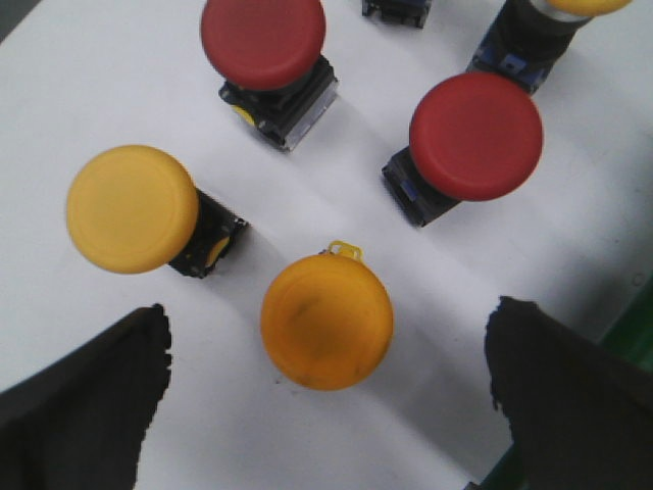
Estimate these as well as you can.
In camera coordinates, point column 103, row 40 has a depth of 231 mm.
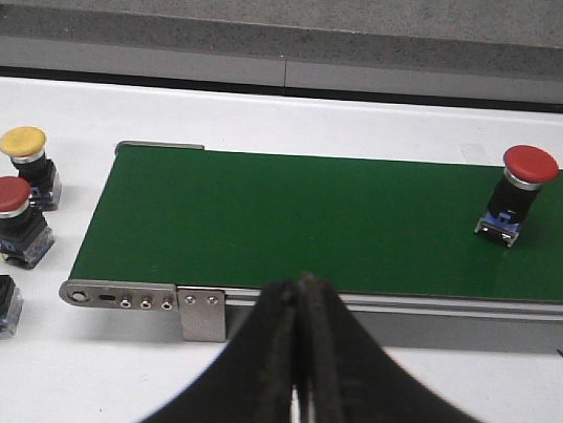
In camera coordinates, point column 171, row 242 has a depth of 392 mm.
